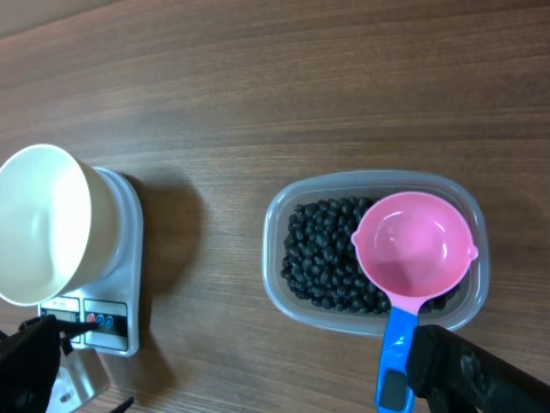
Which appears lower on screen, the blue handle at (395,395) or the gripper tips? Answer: In the photo, the blue handle at (395,395) appears lower than the gripper tips.
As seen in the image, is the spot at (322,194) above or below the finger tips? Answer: The spot at (322,194) appears above the finger tips in the image.
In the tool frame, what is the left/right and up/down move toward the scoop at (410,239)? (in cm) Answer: Move 12.7 cm right and 6.7 cm down.
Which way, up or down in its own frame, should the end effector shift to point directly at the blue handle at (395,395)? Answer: Move down.
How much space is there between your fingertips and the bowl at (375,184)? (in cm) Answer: I estimate 22.4 cm.
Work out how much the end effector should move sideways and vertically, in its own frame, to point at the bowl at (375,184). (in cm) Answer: It's 10.3 cm right and 3.3 cm down.
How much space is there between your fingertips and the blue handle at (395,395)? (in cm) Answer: I estimate 21.1 cm.
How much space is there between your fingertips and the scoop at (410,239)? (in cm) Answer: I estimate 22.4 cm.
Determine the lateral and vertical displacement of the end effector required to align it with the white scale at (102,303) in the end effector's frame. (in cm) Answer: Shift 16.2 cm left and 21.0 cm down.
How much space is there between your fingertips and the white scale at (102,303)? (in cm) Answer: I estimate 38.0 cm.
